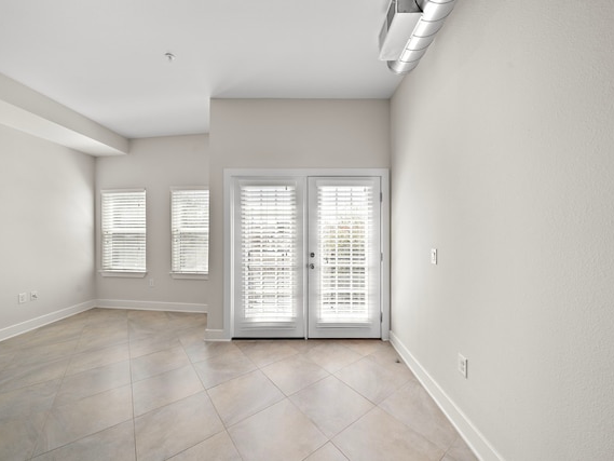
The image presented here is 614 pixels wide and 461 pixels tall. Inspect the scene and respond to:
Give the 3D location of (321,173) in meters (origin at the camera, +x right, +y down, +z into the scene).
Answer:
(0.16, -0.66, 3.06)

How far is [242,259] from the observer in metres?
3.10

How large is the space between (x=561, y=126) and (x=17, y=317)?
5.45 metres

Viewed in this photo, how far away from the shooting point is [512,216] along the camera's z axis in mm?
1282

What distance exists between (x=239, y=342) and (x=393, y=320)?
5.82ft

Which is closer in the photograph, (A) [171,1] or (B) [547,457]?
(B) [547,457]

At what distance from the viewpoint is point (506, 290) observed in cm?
132

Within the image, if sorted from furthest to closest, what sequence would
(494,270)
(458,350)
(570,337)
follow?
(458,350) > (494,270) > (570,337)

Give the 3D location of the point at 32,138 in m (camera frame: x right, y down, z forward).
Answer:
(-3.71, -1.24, 3.58)

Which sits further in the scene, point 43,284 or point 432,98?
point 43,284

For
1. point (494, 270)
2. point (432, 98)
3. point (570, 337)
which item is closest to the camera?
point (570, 337)

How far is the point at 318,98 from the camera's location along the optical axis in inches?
122

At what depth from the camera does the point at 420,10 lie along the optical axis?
64.1 inches

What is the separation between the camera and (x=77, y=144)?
3.89 m

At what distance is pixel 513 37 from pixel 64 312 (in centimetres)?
578

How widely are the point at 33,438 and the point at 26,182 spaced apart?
11.0 feet

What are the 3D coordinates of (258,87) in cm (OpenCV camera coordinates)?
(-53, -155, 288)

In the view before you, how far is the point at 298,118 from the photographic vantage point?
10.1 ft

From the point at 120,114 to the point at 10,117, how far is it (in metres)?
1.04

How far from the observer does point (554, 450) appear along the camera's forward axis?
3.53 feet

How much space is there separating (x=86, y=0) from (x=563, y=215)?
9.83ft

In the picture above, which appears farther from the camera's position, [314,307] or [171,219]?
[171,219]

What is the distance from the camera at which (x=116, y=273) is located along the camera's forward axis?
14.6ft
